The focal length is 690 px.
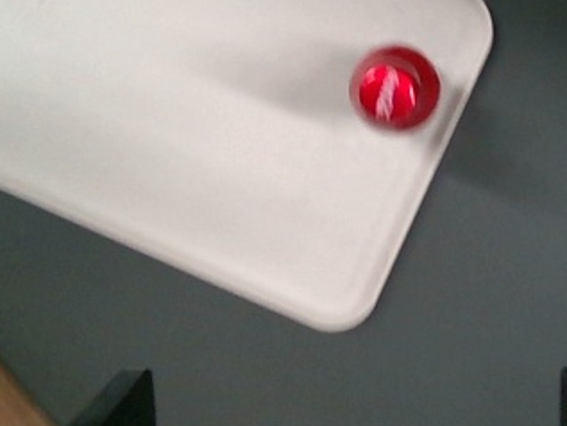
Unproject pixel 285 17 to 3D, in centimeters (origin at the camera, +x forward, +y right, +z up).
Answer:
(48.8, 0.1, 14.0)

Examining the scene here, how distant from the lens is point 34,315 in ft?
1.853

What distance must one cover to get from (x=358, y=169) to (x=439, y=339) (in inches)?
5.59

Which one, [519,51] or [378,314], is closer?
[519,51]

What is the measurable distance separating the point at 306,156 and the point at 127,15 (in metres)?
0.164

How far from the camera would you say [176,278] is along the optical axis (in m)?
0.541

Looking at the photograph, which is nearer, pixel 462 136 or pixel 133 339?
pixel 462 136

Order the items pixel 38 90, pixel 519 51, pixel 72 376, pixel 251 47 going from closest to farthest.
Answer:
pixel 519 51 < pixel 251 47 < pixel 38 90 < pixel 72 376

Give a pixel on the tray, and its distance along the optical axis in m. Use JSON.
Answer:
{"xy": [152, 38], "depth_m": 0.507}

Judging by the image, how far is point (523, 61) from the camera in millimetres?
466

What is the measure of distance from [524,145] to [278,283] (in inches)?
8.21

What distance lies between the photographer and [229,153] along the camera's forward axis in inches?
20.24

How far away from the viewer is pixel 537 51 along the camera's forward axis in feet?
1.519

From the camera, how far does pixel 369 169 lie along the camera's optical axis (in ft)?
1.638

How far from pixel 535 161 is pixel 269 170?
194 mm

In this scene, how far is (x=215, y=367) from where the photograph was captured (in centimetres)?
55.0

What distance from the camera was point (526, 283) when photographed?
49.7 centimetres

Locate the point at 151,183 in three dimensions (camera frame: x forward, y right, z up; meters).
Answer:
(0.528, -0.095, 0.023)
